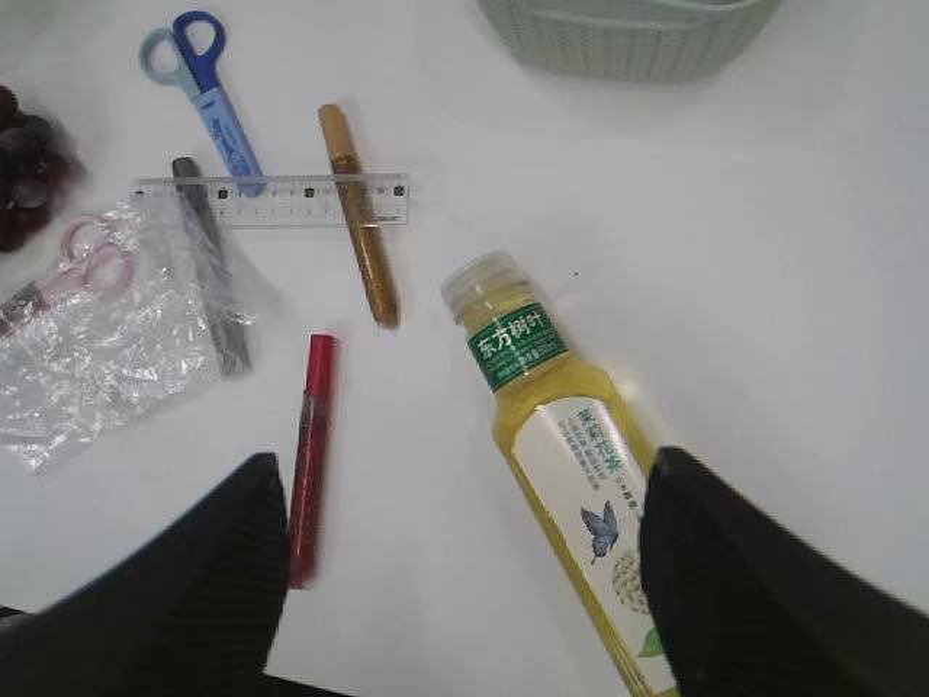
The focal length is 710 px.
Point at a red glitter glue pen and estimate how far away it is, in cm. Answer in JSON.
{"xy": [314, 420], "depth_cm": 37.2}
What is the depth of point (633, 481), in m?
0.294
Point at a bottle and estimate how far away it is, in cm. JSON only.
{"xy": [578, 453], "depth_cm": 29.8}
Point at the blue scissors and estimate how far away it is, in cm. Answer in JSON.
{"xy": [195, 76], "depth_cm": 42.4}
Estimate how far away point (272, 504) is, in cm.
10.6
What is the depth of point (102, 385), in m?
0.409
